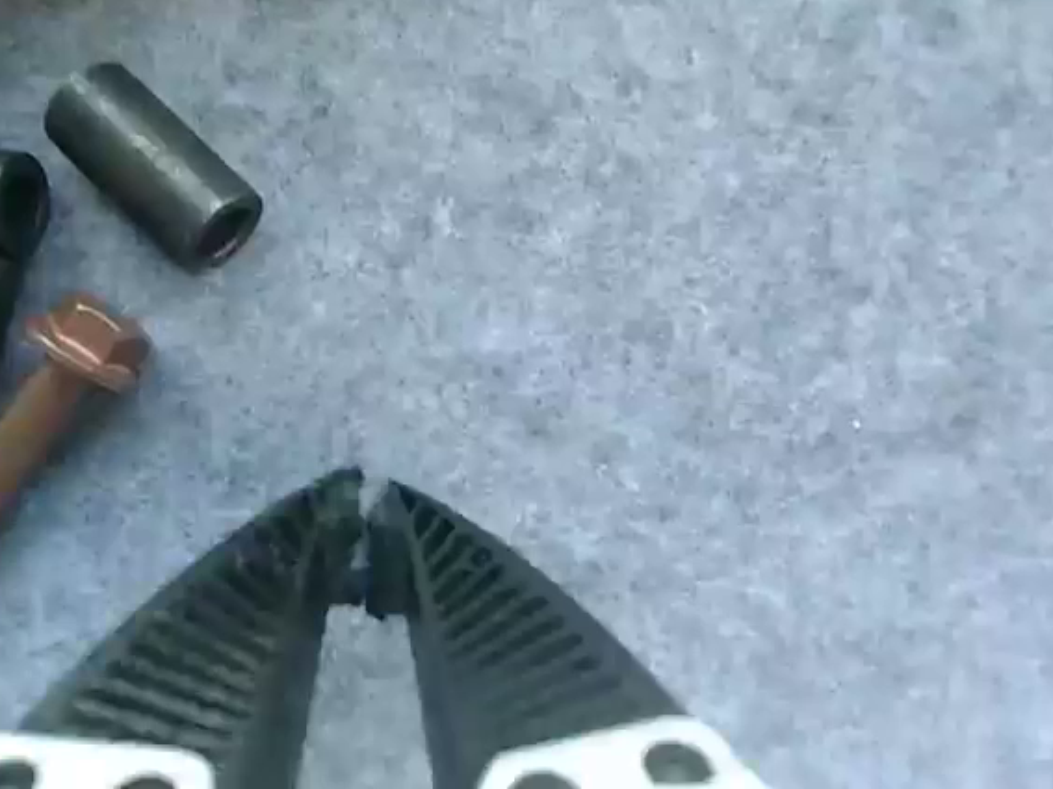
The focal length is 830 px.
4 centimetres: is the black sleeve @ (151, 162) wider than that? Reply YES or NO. NO.
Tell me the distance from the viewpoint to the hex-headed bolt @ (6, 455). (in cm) Roughly 12.6 centimetres.
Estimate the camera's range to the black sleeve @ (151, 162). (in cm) Roughly 13.4 centimetres.
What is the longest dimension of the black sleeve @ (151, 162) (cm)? Roughly 3.8 centimetres.
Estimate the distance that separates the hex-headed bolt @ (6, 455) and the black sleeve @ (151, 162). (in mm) Roughly 50 millimetres.
